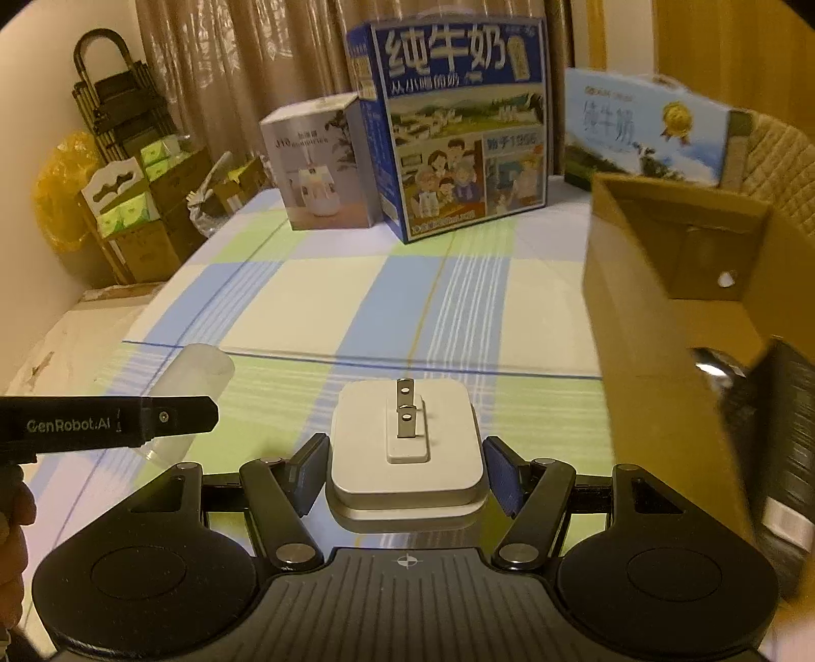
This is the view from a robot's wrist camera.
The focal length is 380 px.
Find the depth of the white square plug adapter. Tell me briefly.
11.7 centimetres from the camera.
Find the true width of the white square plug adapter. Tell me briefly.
Roughly 5.0 centimetres.
